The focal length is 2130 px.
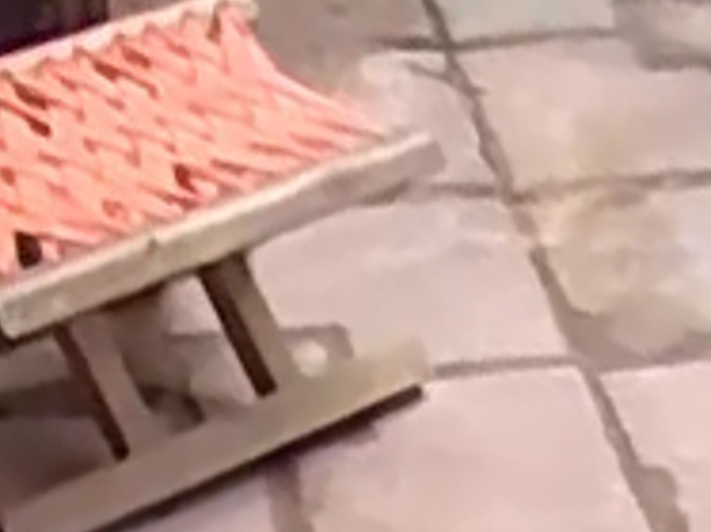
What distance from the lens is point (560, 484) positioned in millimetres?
1263

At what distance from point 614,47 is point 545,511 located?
1.834 feet

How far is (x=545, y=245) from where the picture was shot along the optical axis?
4.934 ft

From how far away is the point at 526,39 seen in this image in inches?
69.97

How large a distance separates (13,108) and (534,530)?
38.0 centimetres

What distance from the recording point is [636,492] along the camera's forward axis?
1.28 metres

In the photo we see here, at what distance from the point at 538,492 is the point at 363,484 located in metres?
0.10

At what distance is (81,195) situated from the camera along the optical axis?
1.17m

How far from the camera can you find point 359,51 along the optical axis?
1.66 metres

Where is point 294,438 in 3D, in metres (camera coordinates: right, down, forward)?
(-0.036, 0.103, 1.275)

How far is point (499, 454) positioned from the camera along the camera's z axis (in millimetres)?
1285

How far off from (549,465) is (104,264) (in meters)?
0.32

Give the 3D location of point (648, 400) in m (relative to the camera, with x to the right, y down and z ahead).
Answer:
(0.183, 0.084, 1.323)

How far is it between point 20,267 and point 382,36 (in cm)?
65.5

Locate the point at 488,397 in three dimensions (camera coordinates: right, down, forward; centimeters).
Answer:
(8.3, 8.2, 133.6)

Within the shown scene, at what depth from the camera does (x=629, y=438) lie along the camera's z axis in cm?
129.8

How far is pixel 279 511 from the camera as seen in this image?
4.072 feet

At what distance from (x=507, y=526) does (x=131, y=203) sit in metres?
0.28
